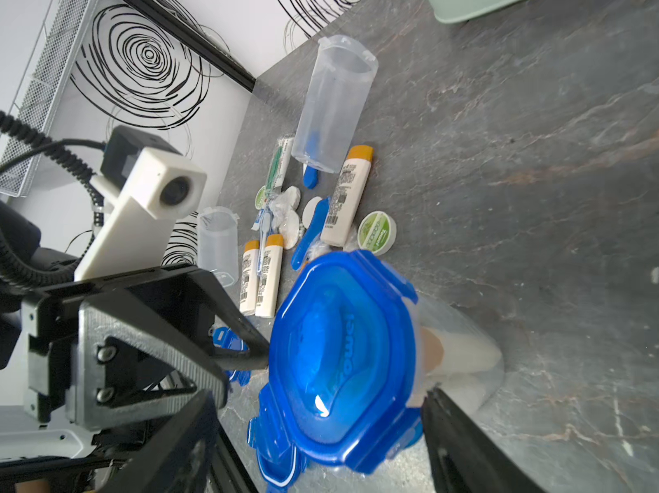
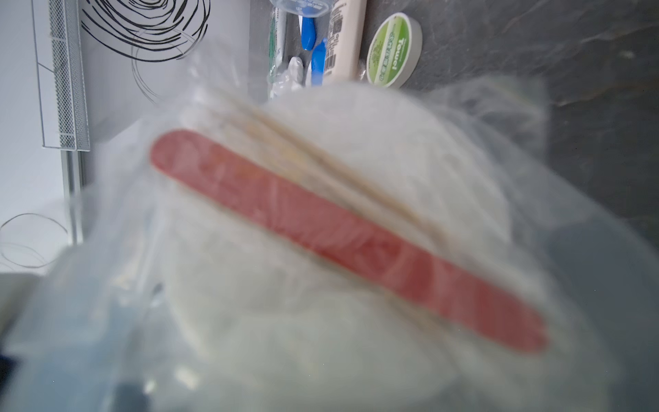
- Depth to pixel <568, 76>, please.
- 9.4 cm
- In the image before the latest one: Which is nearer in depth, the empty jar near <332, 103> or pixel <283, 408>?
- Pixel <283, 408>
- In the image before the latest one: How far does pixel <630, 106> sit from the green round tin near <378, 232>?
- 19.8 cm
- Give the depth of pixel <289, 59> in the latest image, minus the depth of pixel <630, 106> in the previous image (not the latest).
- 16.2 cm
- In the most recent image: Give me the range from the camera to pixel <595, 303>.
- 8.7 cm
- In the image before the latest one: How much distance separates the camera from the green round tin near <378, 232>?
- 30.1 cm
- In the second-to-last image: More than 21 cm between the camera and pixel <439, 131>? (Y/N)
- Y
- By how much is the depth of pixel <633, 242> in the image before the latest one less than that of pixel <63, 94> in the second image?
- 33.1 cm
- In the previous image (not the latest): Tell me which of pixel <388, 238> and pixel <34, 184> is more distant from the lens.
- Pixel <34, 184>
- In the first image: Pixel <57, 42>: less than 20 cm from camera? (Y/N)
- N
